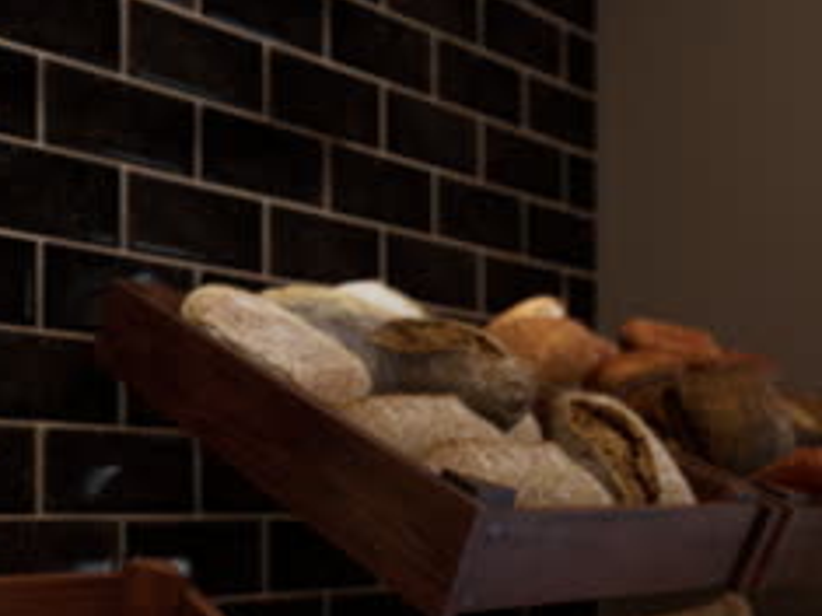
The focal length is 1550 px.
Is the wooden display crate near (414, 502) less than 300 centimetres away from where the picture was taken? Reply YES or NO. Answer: YES
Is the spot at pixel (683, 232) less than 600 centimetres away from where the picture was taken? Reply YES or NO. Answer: YES
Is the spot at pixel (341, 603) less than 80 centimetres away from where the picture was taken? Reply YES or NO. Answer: NO
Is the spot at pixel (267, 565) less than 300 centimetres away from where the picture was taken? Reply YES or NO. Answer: YES
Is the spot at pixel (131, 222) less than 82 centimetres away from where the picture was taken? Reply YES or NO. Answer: NO
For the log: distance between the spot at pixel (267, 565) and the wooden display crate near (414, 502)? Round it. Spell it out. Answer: sixty-three centimetres
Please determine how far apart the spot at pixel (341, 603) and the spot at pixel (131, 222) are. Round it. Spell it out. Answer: fifty-five centimetres
